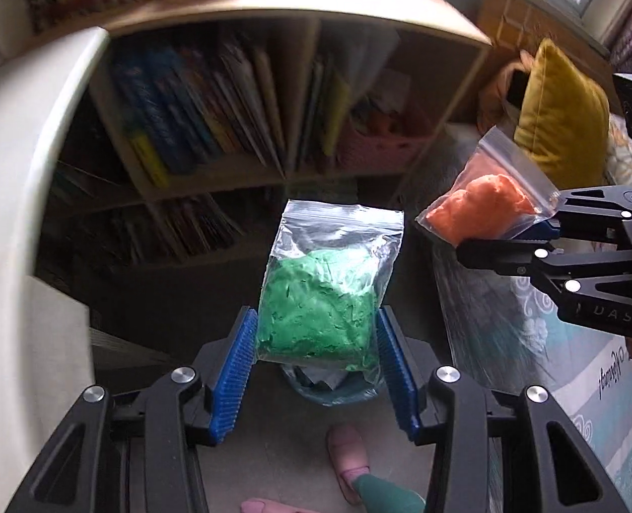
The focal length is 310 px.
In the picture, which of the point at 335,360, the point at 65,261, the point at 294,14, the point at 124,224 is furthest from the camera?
the point at 124,224

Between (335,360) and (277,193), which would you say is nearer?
(335,360)

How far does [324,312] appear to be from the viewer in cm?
11.3

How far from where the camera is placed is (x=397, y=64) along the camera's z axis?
600 mm

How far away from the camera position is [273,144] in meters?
0.524

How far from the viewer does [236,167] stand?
60.5 centimetres

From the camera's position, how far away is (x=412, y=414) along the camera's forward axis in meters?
0.068

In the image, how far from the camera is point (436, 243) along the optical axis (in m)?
0.803

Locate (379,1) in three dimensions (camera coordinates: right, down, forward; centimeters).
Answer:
(9.3, -37.1, 33.2)

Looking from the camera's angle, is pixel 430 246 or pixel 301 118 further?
pixel 430 246

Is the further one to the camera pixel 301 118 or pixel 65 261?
pixel 65 261

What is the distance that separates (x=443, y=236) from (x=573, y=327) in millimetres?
634

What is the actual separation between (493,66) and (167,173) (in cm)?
79.7

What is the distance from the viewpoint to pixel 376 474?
0.736 metres

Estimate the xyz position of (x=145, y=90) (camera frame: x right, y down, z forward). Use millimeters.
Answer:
(-262, -251, 372)

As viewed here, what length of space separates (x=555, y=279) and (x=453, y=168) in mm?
649

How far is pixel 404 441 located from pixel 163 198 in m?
0.911

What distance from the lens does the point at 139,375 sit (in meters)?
0.737

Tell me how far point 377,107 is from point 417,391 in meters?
0.662

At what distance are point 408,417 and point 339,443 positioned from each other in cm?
82.0

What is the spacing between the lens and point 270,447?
73.1 cm

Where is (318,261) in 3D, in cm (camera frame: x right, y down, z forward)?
(0.1, 0.2, 12.9)

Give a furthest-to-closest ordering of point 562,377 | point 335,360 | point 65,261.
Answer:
point 65,261
point 562,377
point 335,360
